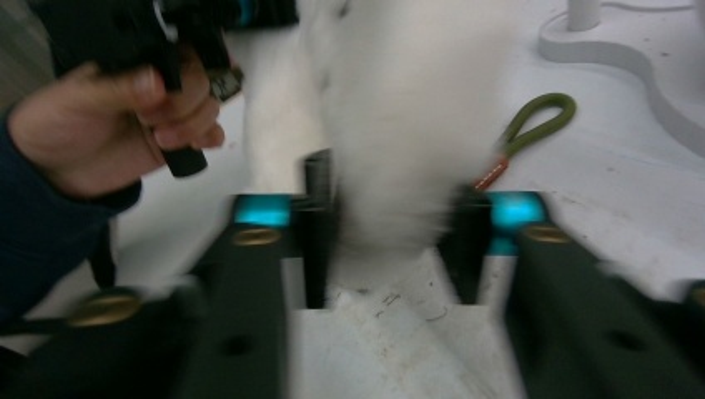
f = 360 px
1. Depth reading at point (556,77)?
Approx. 25.0 cm.
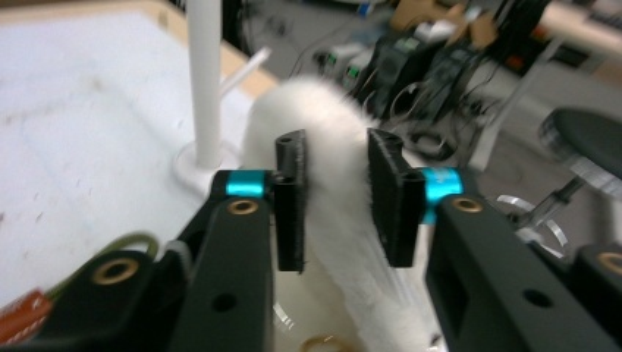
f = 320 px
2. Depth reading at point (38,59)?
Approx. 35.3 cm.
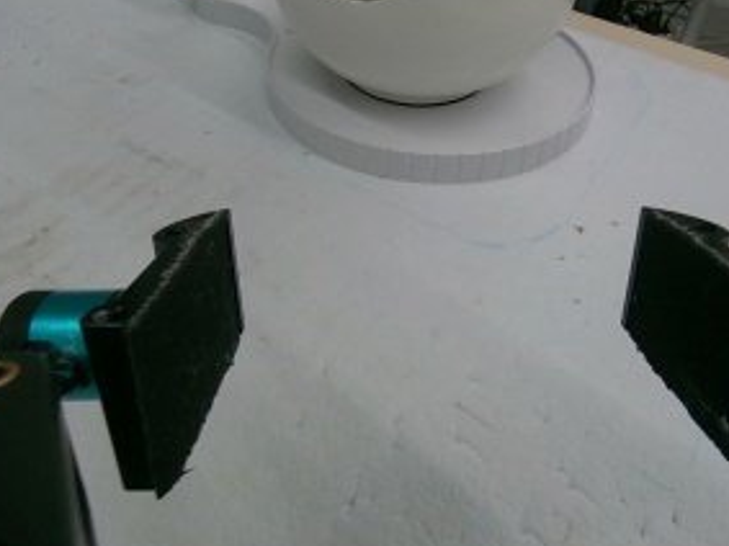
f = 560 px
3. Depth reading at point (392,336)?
Approx. 18.6 cm.
